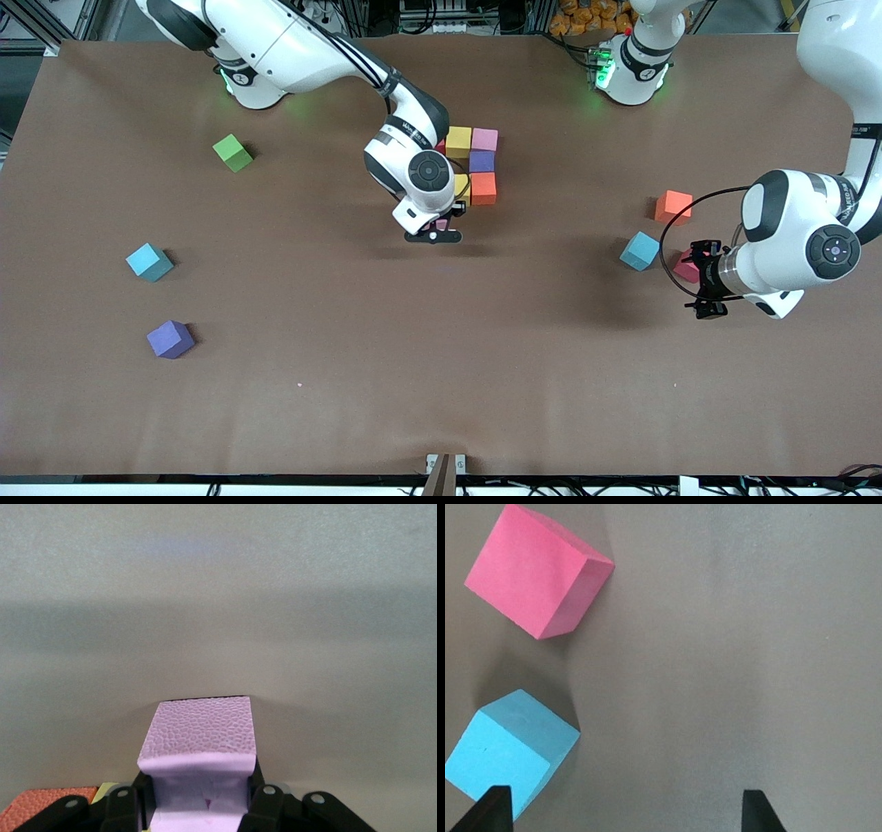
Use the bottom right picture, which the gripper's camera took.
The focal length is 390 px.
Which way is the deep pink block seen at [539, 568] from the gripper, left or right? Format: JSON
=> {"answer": "left"}
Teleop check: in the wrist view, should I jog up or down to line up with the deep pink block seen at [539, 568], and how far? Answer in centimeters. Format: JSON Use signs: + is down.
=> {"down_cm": -11.1}
